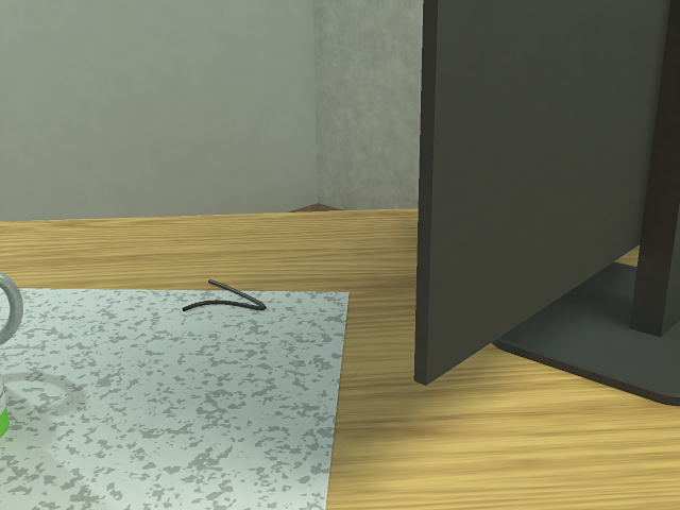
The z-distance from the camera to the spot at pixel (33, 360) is sixty-two centimetres.
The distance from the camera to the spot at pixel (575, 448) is fifty-one centimetres.
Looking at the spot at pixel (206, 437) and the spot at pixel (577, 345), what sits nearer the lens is the spot at pixel (206, 437).
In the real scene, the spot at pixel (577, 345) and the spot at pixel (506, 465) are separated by sixteen centimetres, point to point.
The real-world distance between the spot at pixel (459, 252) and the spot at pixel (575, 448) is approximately seventeen centimetres.
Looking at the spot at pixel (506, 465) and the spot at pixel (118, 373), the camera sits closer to the spot at pixel (506, 465).
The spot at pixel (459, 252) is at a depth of forty-two centimetres.
